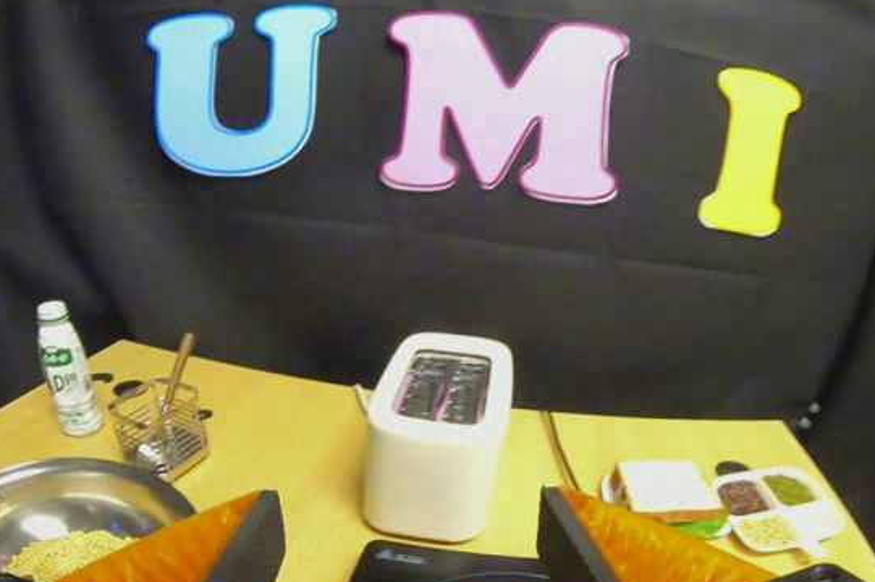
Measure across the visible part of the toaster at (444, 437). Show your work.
Real size ≈ 12.2 cm
Edge pixels: (369, 428), (504, 445)
Size in the image = √((504 - 369)² + (445 - 428)²) = 136 px
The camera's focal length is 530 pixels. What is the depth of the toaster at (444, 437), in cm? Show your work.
Depth = focal length · real size / size in the image = 530 · 12.2 / 136 = 47.5 cm
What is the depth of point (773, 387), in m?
0.836
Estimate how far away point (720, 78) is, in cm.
72.7
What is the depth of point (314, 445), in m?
0.663
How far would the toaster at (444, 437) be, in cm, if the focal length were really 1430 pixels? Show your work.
Depth = focal length · real size / size in the image = 1430 · 12.2 / 136 = 128.3 cm
